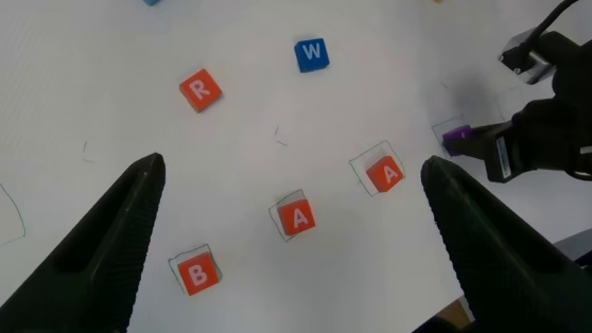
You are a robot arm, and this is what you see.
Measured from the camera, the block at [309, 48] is 0.36 m away.
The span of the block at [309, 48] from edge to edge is 0.03 m.
